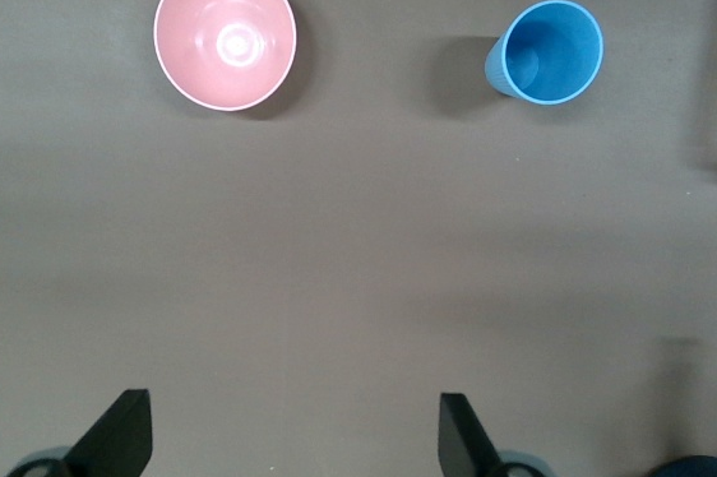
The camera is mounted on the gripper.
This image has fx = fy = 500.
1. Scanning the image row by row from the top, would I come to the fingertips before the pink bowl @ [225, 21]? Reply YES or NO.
NO
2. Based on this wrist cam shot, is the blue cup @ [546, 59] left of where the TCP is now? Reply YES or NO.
NO
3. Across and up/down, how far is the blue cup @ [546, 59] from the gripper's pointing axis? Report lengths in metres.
Right: 0.225 metres; up: 0.184 metres
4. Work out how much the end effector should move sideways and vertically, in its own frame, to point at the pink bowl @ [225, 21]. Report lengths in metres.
Left: 0.094 metres; up: 0.224 metres
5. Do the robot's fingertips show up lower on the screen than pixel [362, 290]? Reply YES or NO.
YES
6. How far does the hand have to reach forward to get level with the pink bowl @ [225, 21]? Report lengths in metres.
Around 0.361 metres
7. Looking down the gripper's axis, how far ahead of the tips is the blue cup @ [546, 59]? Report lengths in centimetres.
Around 34.1 centimetres
